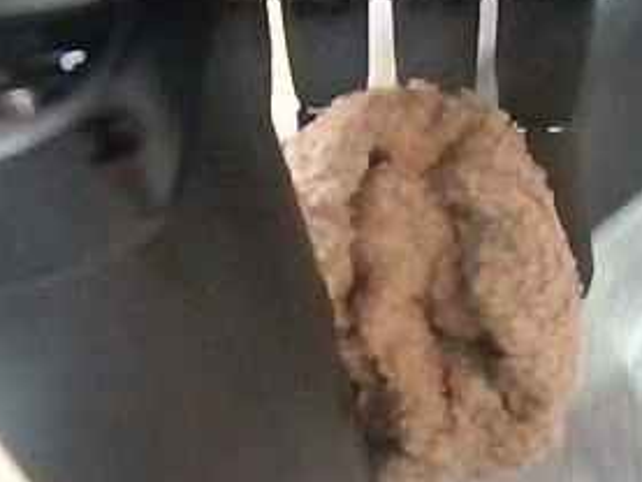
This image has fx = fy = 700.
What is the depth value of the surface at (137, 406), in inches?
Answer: 2.6 in
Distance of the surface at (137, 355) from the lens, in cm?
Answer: 6.2 cm
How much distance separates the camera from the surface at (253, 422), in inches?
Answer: 2.8 in
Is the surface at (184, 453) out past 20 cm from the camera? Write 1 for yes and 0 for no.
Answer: 0
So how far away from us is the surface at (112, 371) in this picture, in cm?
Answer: 6.3 cm
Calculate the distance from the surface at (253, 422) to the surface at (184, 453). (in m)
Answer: 0.007 m
